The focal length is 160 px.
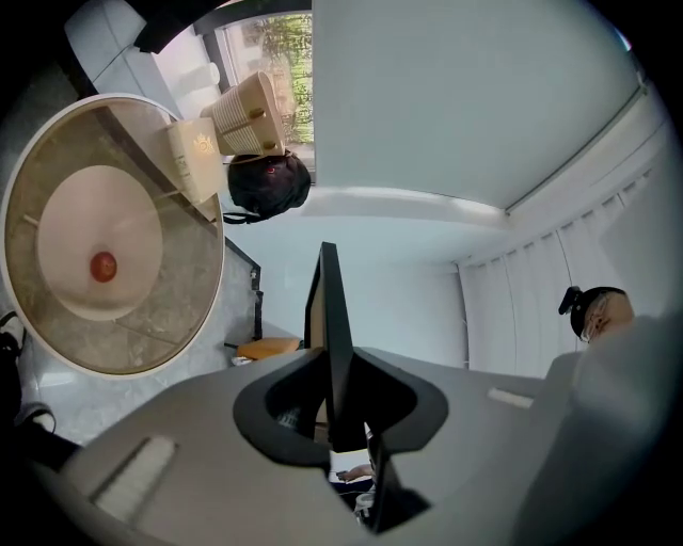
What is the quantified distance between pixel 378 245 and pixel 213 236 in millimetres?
1207

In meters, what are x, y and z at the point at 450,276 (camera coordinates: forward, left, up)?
(2.051, -1.591, -0.073)

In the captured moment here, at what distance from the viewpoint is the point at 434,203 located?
1.031 m

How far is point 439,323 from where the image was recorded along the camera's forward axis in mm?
1895

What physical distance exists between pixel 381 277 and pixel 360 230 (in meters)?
0.992

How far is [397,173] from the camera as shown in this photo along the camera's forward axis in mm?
854

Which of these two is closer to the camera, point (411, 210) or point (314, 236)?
point (411, 210)

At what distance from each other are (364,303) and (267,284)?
1.193 meters

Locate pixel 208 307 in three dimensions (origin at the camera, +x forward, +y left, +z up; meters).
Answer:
(0.429, 0.424, -0.116)

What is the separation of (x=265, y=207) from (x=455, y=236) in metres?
1.455

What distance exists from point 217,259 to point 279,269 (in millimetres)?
1409

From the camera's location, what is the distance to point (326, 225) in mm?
1020

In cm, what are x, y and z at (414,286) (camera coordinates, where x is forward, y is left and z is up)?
(197.3, -96.4, -19.1)

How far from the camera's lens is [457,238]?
4.160 feet

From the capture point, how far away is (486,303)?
171.8 cm

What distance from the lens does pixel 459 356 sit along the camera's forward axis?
181.5 centimetres

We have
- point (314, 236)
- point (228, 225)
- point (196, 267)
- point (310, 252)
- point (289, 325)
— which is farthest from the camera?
point (289, 325)

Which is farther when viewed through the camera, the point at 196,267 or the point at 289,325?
the point at 289,325

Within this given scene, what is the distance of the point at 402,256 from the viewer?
169.1 centimetres

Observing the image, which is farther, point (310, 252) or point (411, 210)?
point (310, 252)

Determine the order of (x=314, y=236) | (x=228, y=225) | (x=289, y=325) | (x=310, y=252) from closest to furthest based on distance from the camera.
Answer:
(x=228, y=225) → (x=314, y=236) → (x=310, y=252) → (x=289, y=325)

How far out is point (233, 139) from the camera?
42.9 centimetres

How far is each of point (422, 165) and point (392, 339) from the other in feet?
5.876
